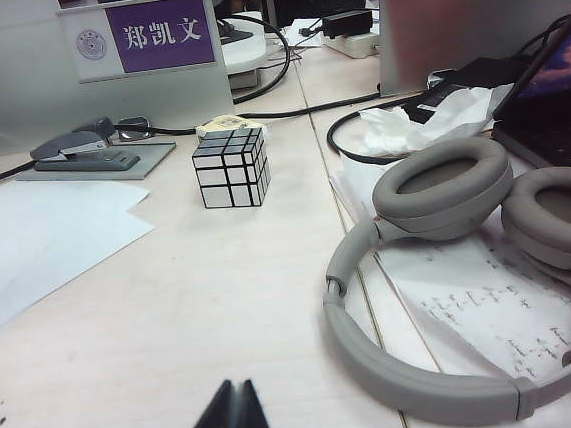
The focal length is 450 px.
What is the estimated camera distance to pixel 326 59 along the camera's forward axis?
0.83m

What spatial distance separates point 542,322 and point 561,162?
177 mm

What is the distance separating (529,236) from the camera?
29.3cm

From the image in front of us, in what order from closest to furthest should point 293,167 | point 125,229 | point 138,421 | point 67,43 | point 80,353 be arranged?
1. point 138,421
2. point 80,353
3. point 125,229
4. point 293,167
5. point 67,43

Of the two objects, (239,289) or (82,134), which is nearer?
(239,289)

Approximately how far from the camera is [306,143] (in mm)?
539

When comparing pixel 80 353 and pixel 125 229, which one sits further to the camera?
pixel 125 229

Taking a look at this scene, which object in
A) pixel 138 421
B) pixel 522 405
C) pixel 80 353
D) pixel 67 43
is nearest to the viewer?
pixel 522 405

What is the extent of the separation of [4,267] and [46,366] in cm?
14.8

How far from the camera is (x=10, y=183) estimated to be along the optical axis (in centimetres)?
55.6

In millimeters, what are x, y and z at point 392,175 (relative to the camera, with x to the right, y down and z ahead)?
(84, -30, 360)

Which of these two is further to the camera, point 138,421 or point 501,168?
point 501,168

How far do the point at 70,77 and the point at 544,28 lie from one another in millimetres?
614

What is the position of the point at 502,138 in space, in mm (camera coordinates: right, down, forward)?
(214, -74, 453)

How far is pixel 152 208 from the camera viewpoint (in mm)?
454

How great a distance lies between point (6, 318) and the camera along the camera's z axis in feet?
1.12

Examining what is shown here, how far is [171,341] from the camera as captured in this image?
0.30 m

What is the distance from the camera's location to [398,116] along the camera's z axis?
48.7cm

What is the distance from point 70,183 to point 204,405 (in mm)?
372

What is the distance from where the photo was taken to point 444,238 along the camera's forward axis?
33.3 cm

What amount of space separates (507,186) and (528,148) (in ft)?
0.41

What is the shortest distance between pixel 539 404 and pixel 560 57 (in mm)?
295

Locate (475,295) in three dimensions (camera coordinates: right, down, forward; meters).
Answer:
(0.123, 0.053, 0.299)
